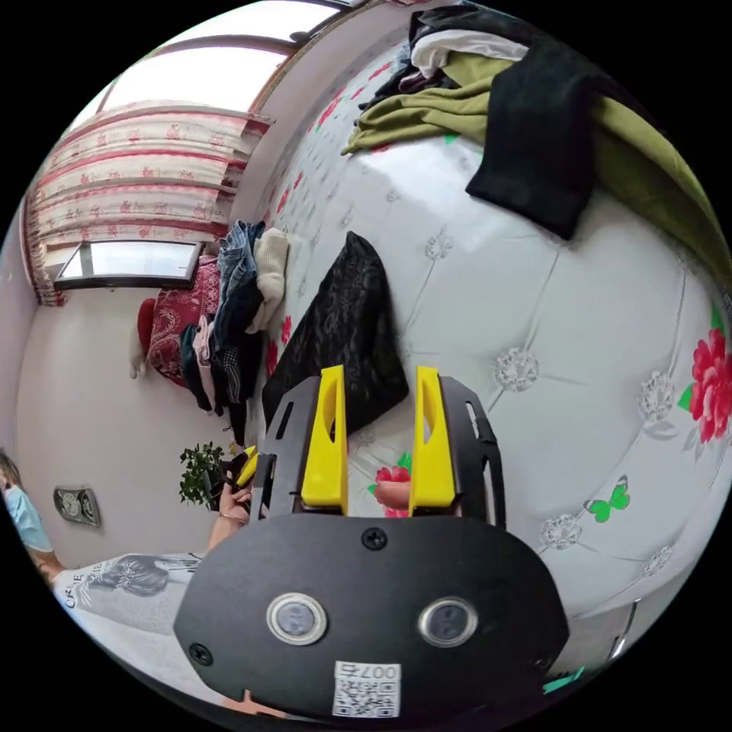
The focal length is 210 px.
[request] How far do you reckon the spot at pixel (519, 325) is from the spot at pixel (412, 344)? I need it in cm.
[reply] 10.0
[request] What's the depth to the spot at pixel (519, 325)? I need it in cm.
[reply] 12.8
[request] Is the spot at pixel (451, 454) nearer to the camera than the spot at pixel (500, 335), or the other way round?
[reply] spot at pixel (451, 454)
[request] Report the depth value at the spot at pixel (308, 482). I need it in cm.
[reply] 6.4
